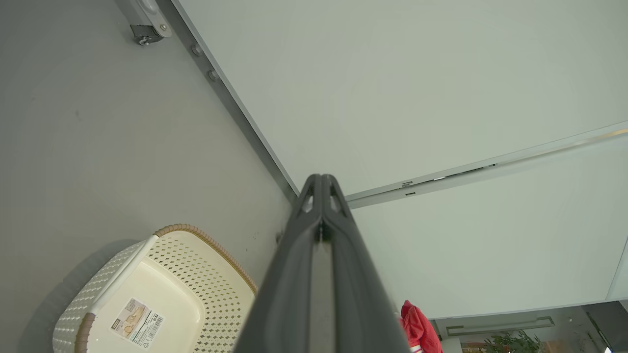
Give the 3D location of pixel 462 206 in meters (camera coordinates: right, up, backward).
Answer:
(0.553, -0.142, -0.886)

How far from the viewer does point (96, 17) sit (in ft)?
1.629

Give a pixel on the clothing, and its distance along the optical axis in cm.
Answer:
(418, 329), 56.1 cm

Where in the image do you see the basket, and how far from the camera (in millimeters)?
[147, 298], 437 millimeters

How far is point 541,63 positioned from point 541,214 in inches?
22.83

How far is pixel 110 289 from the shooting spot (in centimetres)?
27.1

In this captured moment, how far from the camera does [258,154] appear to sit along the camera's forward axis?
922 millimetres

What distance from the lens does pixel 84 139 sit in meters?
0.426

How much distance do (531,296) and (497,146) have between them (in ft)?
3.131

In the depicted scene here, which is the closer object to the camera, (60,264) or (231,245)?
(60,264)

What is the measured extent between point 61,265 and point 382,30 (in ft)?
2.628

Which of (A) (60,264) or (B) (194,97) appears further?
(B) (194,97)

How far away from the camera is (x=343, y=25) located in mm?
610

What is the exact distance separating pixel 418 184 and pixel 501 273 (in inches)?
26.47

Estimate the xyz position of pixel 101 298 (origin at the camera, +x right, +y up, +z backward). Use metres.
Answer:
(-0.247, -0.152, -0.264)

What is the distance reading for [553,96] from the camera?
2.049 feet

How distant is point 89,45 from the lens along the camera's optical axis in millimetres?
471

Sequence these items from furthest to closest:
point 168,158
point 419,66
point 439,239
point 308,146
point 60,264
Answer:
1. point 439,239
2. point 308,146
3. point 419,66
4. point 168,158
5. point 60,264

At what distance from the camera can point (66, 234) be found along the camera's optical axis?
36.9 centimetres
